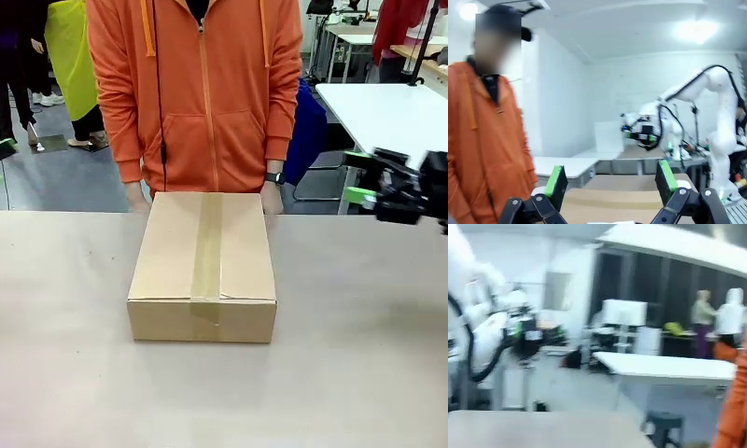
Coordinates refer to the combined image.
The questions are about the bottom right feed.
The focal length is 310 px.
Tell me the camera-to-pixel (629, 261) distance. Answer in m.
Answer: The depth is 5.35 metres.
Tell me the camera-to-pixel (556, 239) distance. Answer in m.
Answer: The depth is 5.11 metres.
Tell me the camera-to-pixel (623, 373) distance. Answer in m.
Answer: The depth is 1.65 metres.
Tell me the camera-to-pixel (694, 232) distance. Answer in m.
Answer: The depth is 5.17 metres.
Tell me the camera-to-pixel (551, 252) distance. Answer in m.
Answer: The depth is 5.13 metres.
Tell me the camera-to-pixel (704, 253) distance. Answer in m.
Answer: The depth is 5.26 metres.
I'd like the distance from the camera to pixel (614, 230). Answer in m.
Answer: Approximately 5.05 metres.
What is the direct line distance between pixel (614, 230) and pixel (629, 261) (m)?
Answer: That's roughly 0.61 metres.
